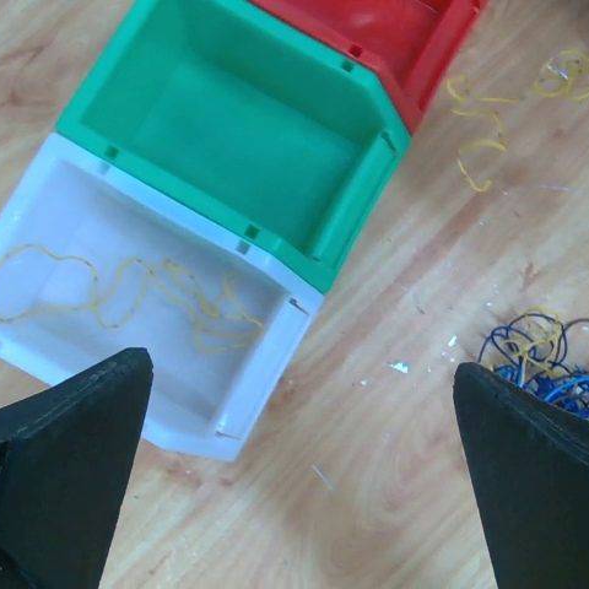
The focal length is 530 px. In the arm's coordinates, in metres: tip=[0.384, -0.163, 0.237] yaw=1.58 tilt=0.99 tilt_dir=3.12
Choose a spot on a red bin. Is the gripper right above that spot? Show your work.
Red bin: at (399, 36)
Going straight down, the gripper lands at: (289, 363)
Gap right in the image ≈ 0.077 m
Gap up in the image ≈ 0.240 m
Image right, in the arm's axes = (cos(yaw), sin(yaw)) = (cos(1.58), sin(1.58)) = (-0.009, 1.000)
Image up, in the arm's axes = (-sin(yaw), cos(yaw)) = (-1.000, -0.009)
Move = gap right × image right + gap up × image up = 0.077 × (-0.009, 1.000) + 0.240 × (-1.000, -0.009) = (-0.241, 0.075) m
Target = tip + move = (0.384, -0.163) + (-0.241, 0.075) = (0.143, -0.088) m
Distance to move = √((-0.241)² + 0.075²) = 0.252 m
Lined up (within 0.02 m)? 0.252 ≥ 0.02, so no
